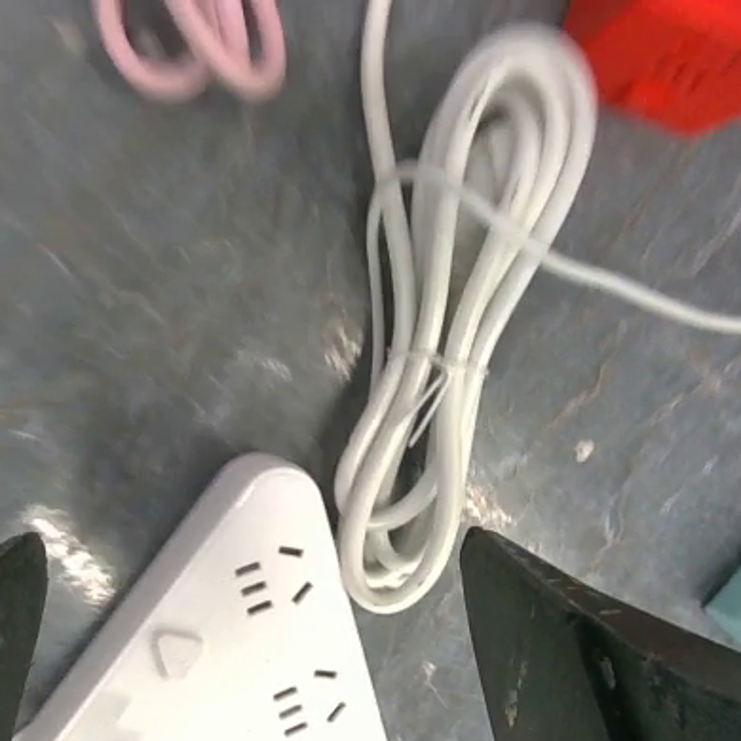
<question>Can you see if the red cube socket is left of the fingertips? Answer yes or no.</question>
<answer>No</answer>
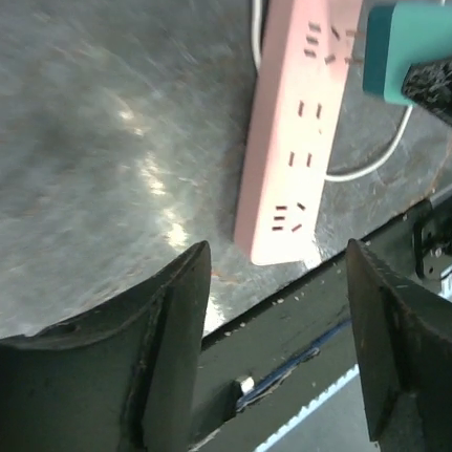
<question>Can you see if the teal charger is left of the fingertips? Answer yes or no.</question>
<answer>No</answer>
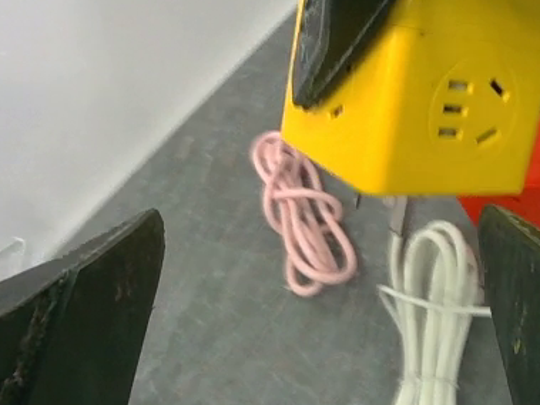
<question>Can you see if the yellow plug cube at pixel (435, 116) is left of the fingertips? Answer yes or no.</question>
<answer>No</answer>
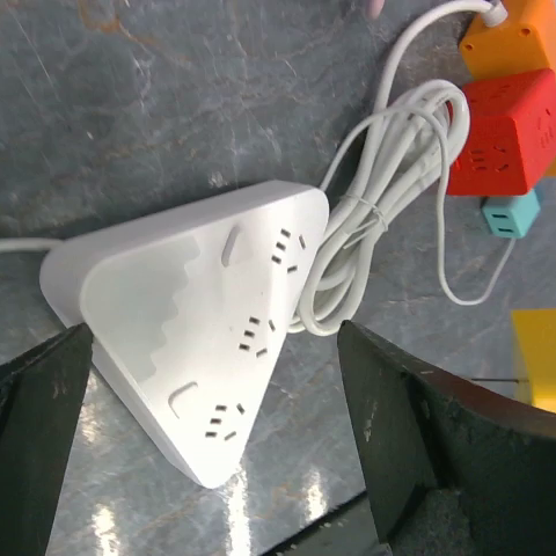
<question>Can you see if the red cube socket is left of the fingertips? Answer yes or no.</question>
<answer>No</answer>
